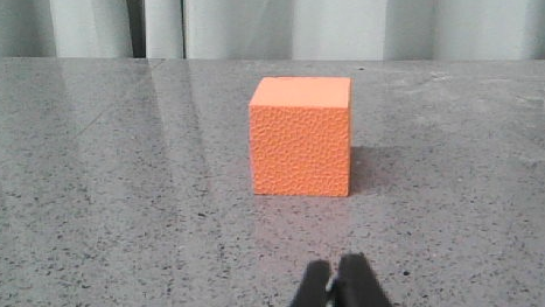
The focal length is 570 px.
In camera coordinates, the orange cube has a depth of 34 centimetres.
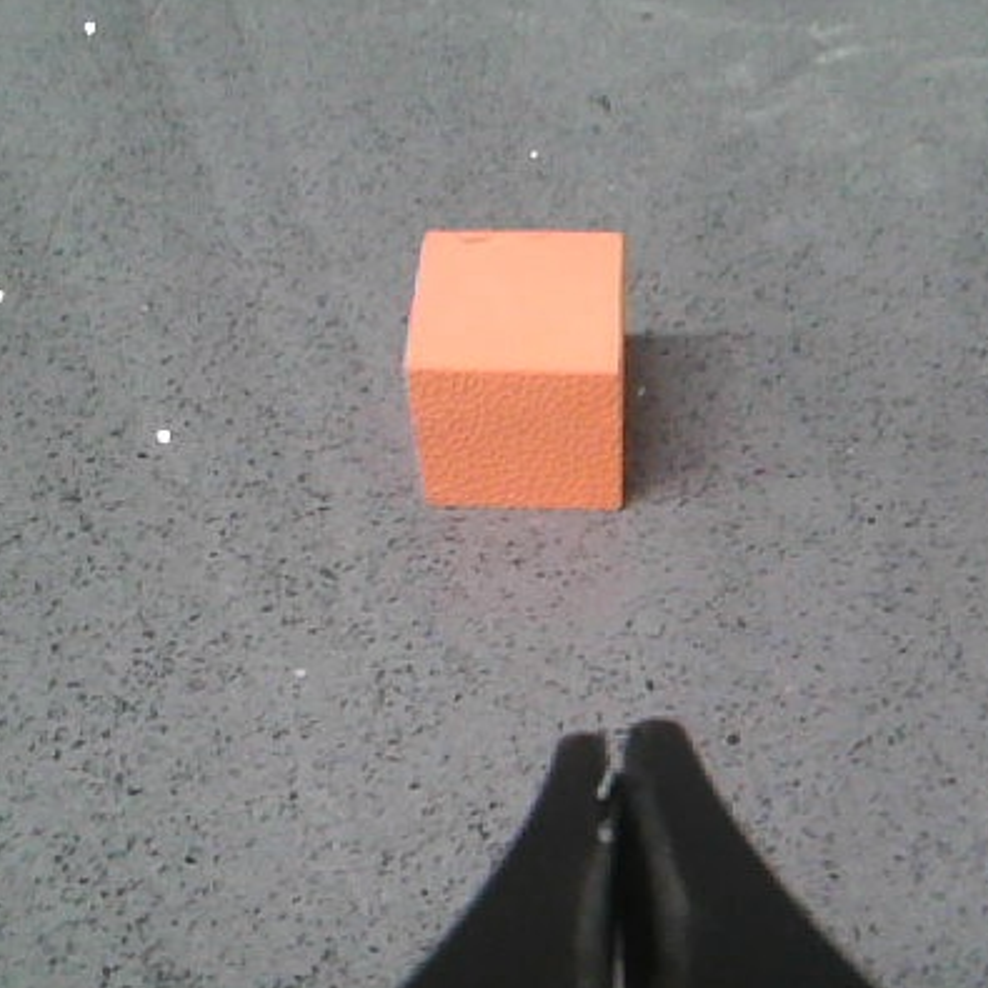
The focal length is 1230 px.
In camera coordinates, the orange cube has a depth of 34 centimetres.
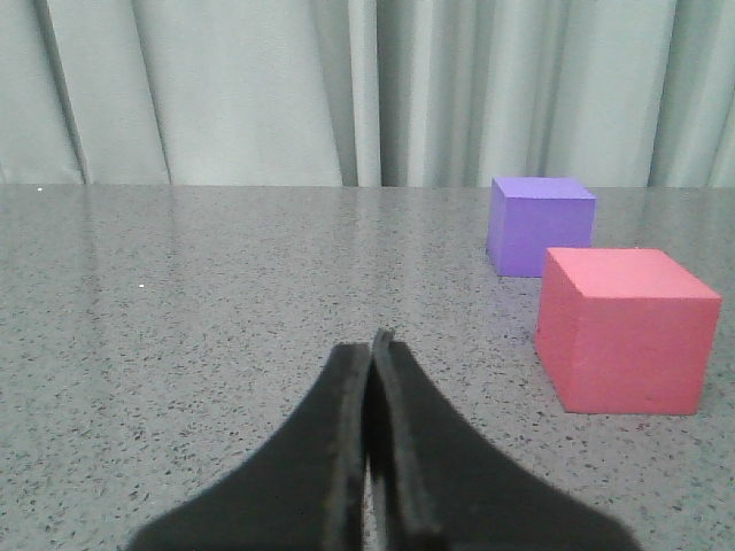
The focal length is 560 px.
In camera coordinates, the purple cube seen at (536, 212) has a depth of 39 centimetres.
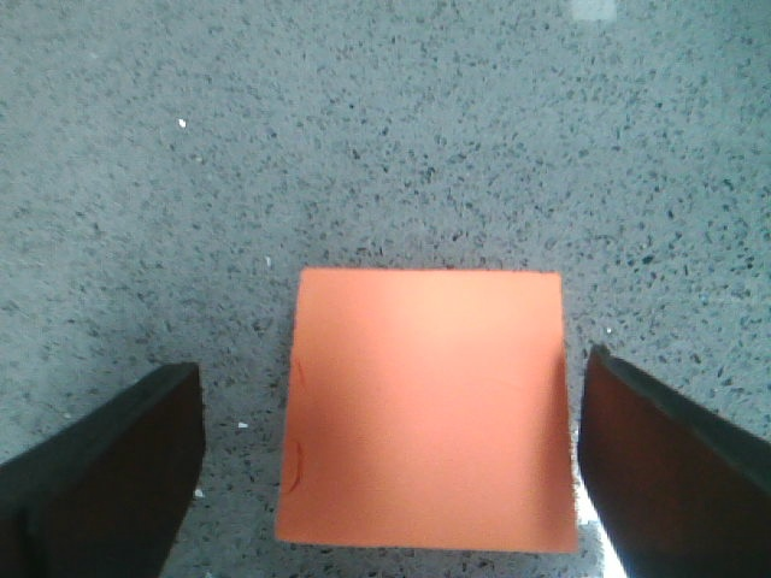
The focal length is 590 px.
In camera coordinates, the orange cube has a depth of 12 centimetres.
